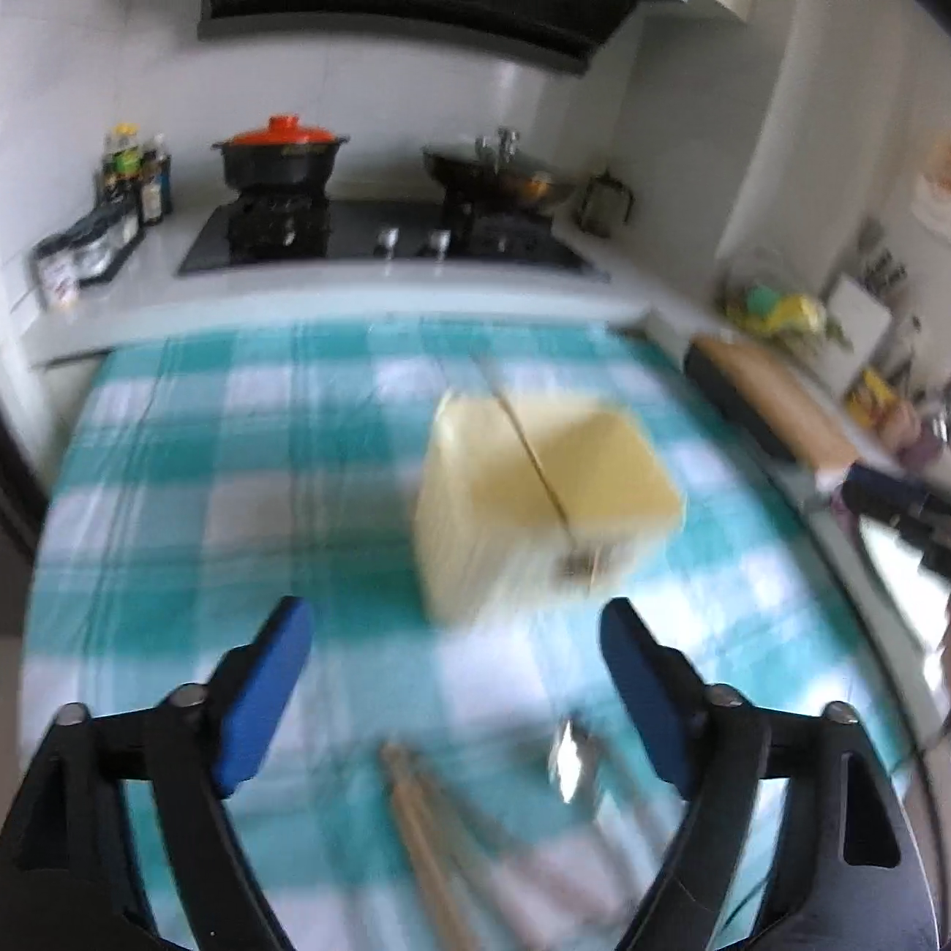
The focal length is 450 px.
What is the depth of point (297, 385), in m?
0.48
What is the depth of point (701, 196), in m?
0.74
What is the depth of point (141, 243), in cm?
60.8
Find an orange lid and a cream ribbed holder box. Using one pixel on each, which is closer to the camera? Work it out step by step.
Orange lid: pixel (283, 130), depth: about 54.7 cm
Cream ribbed holder box: pixel (519, 536), depth: about 23.9 cm
Compare the depths: 23.9 < 54.7
Closer to the camera: cream ribbed holder box
